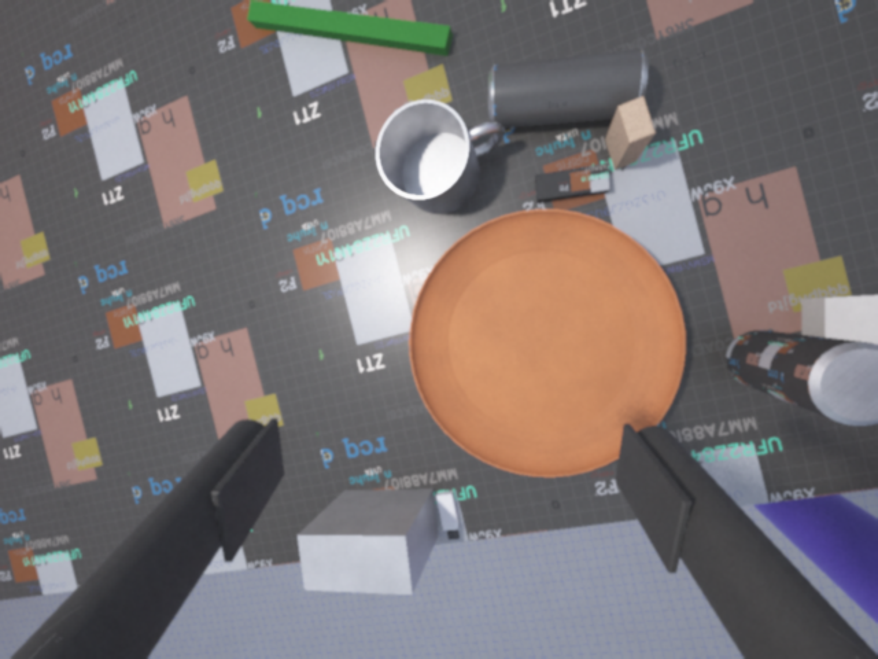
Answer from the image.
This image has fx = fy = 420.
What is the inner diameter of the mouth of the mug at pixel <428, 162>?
8.2cm.
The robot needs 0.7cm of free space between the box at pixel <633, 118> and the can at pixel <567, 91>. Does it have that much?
No.
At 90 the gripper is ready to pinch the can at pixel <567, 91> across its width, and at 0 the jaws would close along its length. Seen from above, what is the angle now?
0°.
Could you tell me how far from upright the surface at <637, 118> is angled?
90°.
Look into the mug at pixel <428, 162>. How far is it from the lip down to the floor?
6.7cm.
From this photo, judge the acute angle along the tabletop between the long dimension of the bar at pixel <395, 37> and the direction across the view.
15°.
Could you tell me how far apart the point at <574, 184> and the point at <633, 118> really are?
7.9cm.
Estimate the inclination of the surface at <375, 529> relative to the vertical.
1°.
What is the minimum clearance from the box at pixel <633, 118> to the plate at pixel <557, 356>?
5.4cm.
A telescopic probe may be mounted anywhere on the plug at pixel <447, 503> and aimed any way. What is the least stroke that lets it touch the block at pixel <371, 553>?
0.6cm.
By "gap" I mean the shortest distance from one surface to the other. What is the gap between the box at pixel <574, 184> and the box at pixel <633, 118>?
0.7cm.
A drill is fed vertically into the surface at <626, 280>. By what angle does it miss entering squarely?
22°.
